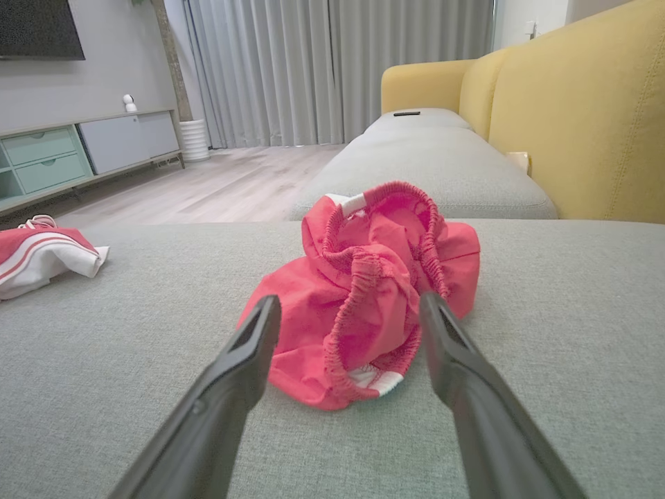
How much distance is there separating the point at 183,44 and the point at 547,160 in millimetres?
4084

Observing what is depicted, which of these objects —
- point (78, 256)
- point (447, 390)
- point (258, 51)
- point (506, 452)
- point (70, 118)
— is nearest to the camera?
point (506, 452)

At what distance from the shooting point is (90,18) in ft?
8.836

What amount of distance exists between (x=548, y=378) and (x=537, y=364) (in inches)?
0.48

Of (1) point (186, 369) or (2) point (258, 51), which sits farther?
(2) point (258, 51)

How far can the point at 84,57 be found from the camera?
2.582 m

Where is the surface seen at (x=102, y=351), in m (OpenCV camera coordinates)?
(-0.185, 0.082, 0.271)

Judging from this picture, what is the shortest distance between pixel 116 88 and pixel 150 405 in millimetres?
3514

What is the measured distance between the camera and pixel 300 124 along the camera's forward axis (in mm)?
3994

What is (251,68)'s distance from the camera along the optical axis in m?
3.868

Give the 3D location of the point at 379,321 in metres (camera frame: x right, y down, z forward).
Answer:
(0.027, 0.041, 0.190)

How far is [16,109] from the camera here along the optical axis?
7.231 feet

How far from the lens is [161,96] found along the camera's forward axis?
3.458 m

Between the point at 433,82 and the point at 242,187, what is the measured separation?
1675mm

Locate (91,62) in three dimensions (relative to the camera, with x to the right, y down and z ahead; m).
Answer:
(-1.848, -1.434, 2.726)

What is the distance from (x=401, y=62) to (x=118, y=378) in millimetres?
3935

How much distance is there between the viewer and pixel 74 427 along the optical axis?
0.702ft

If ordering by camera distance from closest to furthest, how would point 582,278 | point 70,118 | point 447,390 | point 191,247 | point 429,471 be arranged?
point 447,390 < point 429,471 < point 582,278 < point 191,247 < point 70,118

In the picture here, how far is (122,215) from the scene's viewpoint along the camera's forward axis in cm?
202.6

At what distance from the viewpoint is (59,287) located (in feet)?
1.227

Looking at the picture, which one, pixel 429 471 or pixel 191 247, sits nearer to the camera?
pixel 429 471

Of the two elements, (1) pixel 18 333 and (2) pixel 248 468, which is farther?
(1) pixel 18 333

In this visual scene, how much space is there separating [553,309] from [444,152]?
764mm
